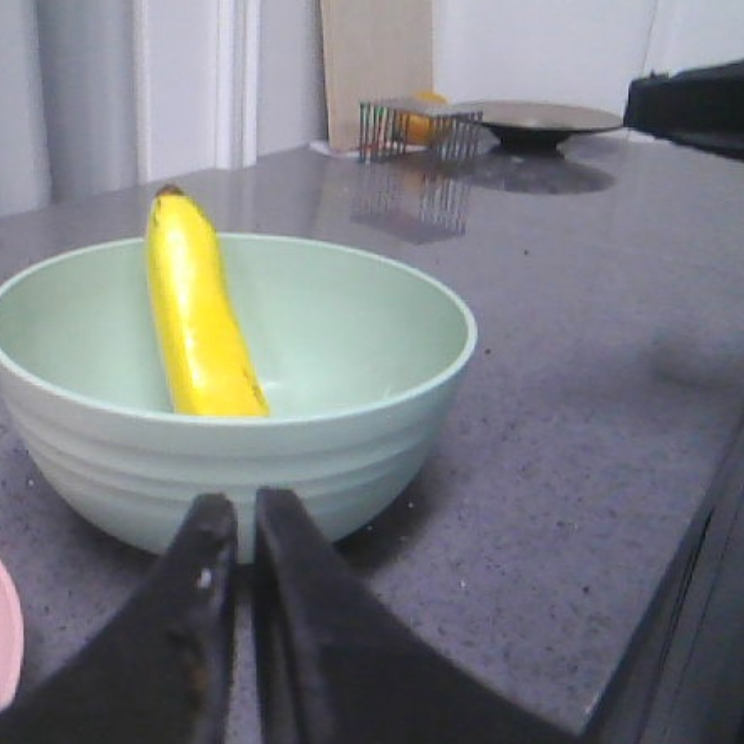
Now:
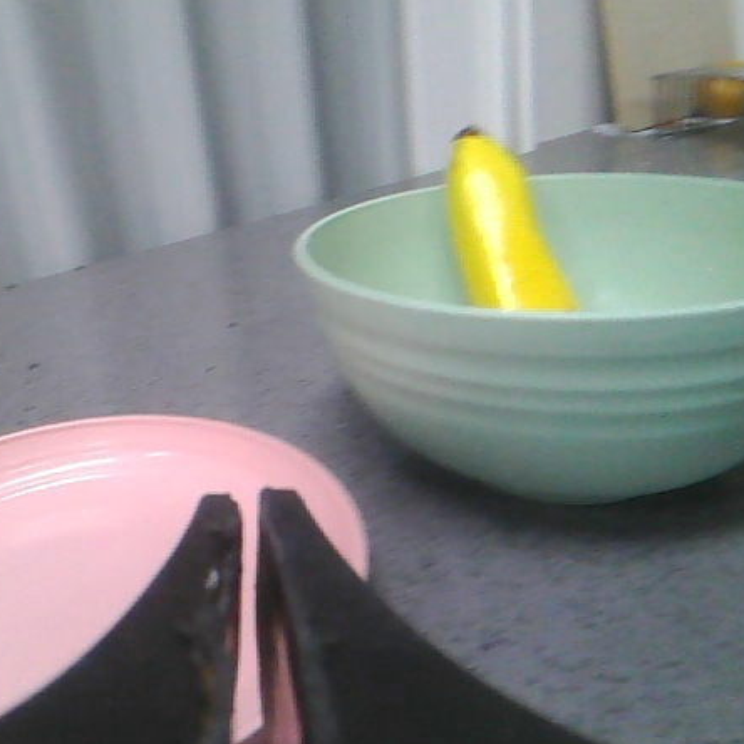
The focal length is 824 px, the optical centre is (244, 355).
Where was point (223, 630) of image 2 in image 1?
on the gripper
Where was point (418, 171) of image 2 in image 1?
[146, 175]
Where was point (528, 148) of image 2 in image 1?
[249, 161]
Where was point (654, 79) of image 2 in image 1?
[361, 106]
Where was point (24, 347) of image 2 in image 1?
out of view
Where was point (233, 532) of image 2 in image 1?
on the gripper
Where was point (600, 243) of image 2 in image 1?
[278, 305]
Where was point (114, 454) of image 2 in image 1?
out of view
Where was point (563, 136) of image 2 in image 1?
[283, 150]
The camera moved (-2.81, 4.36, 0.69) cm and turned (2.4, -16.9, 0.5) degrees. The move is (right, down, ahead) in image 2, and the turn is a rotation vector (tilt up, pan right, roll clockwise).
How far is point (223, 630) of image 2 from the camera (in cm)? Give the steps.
Same point in image 1: it moves with the camera, so can't triangulate
Estimated depth ≈ 7.6 cm
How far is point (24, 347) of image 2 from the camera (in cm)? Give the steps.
Same point in image 1: out of view, so can't triangulate
Estimated depth ≈ 52.5 cm
